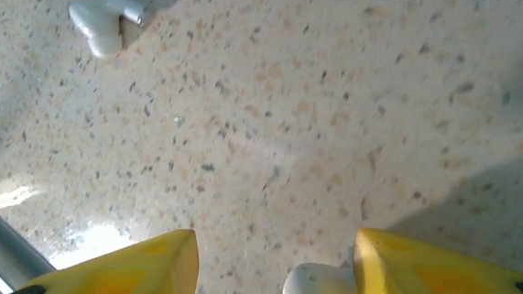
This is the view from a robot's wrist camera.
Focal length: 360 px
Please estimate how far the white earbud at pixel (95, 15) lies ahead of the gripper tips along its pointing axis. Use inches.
About 2.4 inches.
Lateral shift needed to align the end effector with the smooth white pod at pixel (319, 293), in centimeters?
1.1 centimeters right.
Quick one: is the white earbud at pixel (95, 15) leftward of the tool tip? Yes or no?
Yes.
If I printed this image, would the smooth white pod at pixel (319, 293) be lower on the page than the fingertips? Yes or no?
Yes.
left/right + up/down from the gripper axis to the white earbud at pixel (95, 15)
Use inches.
2.5 inches left, then 1.9 inches up.
